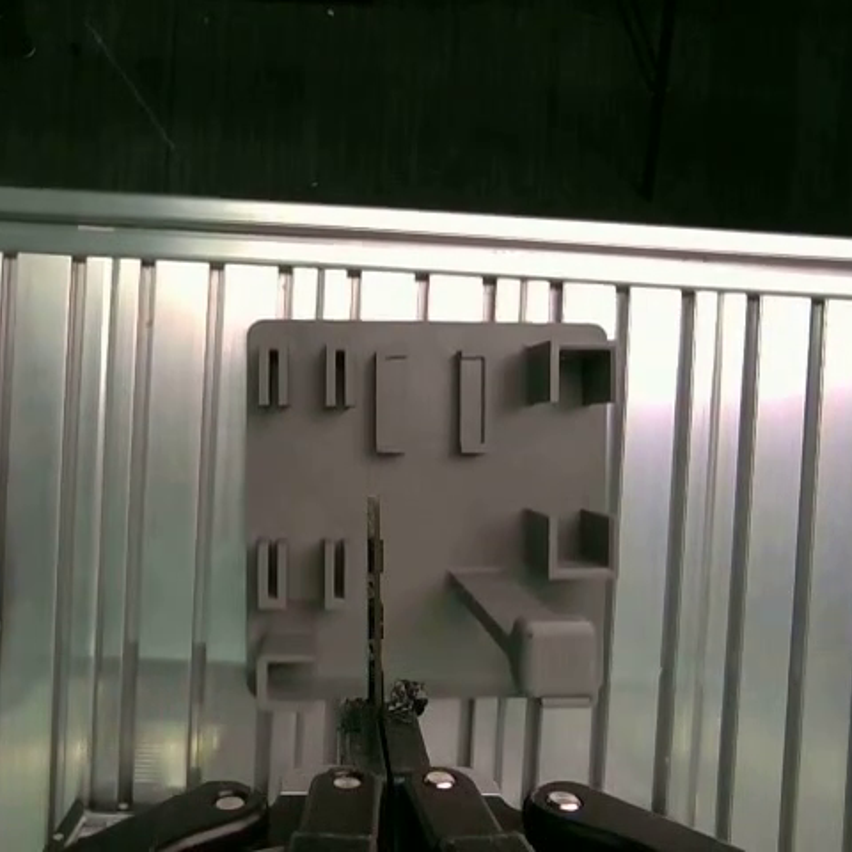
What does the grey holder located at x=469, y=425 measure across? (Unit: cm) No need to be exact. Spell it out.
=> twenty centimetres
